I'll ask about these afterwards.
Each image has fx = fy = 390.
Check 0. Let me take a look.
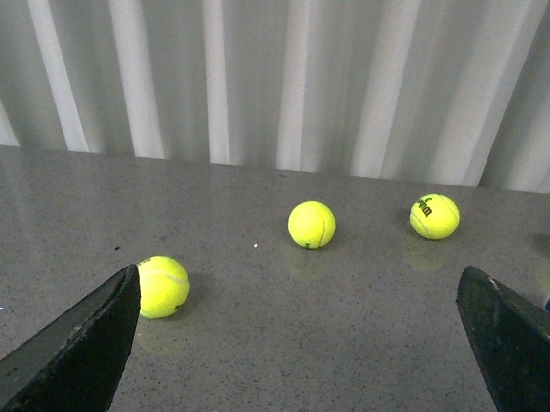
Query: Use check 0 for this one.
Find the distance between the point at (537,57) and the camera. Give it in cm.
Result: 63.9 cm
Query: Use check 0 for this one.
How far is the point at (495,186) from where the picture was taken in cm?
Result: 77.1 cm
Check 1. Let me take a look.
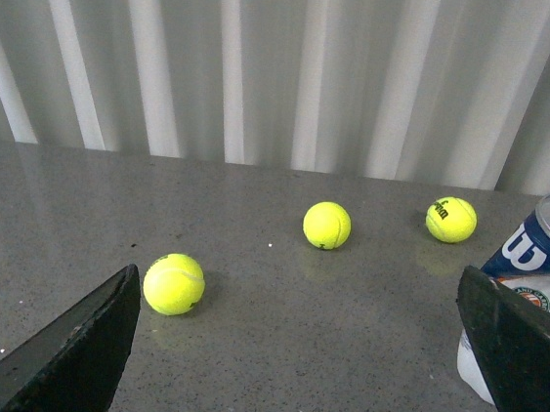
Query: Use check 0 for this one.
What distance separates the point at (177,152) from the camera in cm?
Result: 77.6 cm
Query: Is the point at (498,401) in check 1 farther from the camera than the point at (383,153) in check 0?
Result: no
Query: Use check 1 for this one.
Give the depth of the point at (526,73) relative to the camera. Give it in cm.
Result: 62.1 cm
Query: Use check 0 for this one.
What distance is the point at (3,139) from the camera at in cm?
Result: 80.6 cm
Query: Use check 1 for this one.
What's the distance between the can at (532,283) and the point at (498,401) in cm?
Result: 27.9 cm
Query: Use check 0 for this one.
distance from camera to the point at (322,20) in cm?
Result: 61.1 cm
